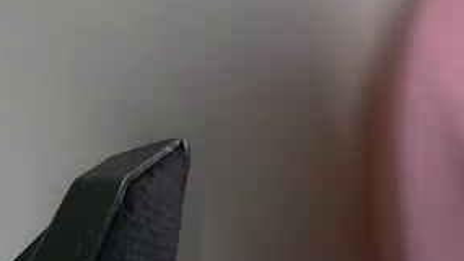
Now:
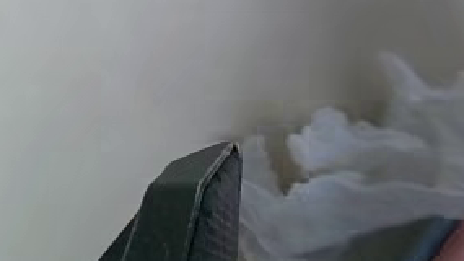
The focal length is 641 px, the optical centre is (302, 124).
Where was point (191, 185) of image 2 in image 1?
on the gripper
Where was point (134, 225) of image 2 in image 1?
on the gripper
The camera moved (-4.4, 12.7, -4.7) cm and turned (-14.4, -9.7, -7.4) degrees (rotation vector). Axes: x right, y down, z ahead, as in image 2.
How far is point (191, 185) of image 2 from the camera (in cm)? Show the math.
Match in image 1: it moves with the camera, so can't triangulate
Depth by eye ~ 7.6 cm
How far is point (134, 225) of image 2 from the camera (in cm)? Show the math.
Match in image 1: it moves with the camera, so can't triangulate
Depth by eye ~ 7.1 cm
